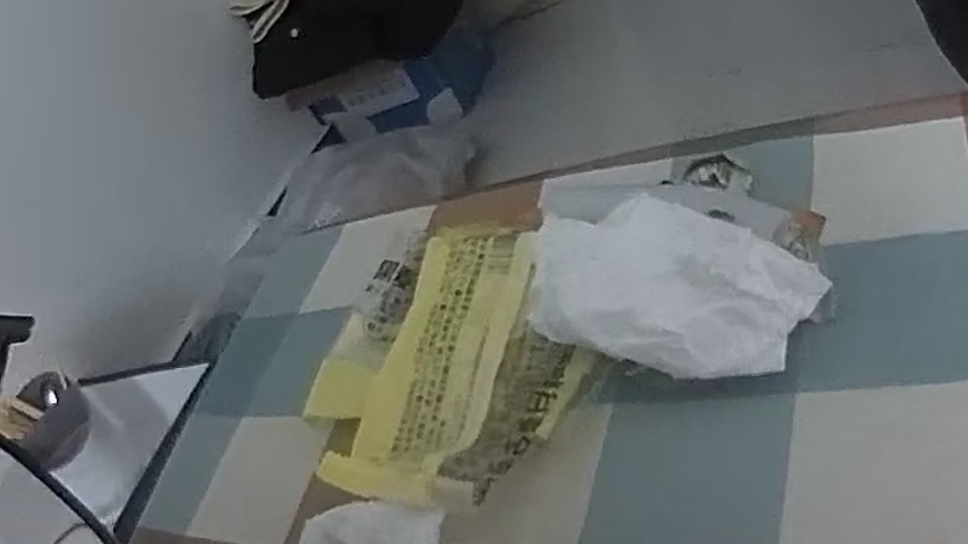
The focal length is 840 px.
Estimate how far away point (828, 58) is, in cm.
114.4
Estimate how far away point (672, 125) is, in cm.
118.6
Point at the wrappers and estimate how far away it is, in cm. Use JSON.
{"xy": [450, 356], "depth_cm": 30.0}
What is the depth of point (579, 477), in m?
0.269
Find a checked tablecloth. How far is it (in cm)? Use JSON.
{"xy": [829, 505], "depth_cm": 22.6}
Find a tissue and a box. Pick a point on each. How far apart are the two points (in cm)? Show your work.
Tissue: at (680, 288), depth ≈ 25.7 cm
Box: at (441, 77), depth ≈ 143.0 cm
Offset across the image ≈ 56.1 cm
Depth offset = 143.0 − 25.7 = 117.3 cm
Total distance = √(offset across the image² + depth offset²) = √(56.1² + 117.3²) = 130.0 cm
